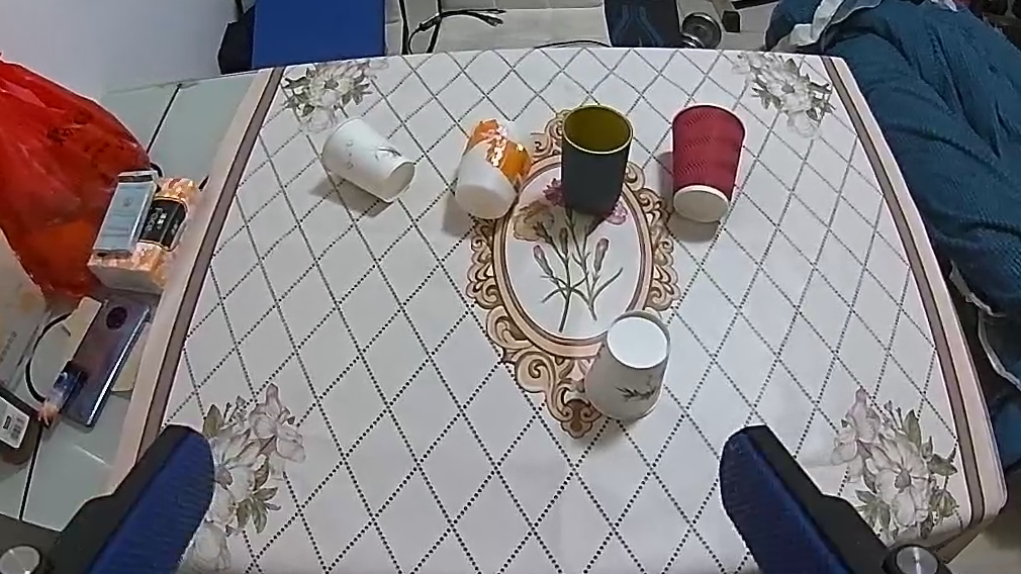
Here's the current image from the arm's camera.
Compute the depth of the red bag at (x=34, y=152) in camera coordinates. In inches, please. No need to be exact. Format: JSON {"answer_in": 24}
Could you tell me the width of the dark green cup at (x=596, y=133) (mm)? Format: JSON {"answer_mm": 65}
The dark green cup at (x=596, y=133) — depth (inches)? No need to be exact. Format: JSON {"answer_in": 25}
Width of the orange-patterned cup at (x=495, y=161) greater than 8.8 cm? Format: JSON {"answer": false}
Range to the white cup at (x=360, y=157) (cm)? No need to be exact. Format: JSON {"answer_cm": 68}
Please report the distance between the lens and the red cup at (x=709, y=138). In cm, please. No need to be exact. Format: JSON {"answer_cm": 63}
